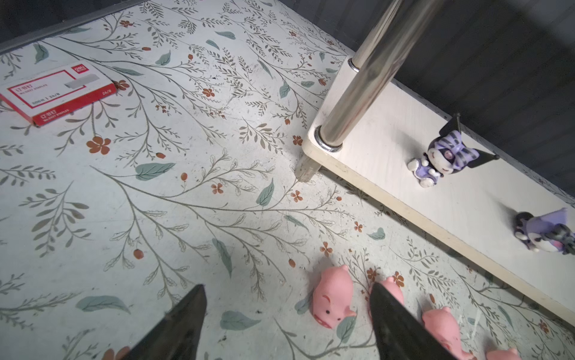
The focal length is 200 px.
Is the width of the pink pig seen at (334, 290) above 7 centimeters?
Answer: no
depth from camera for the pink pig seen at (334, 290)
Answer: That's 17.4 centimeters.
Depth estimate for the red-and-white box, please.
Answer: Roughly 18.3 centimeters.
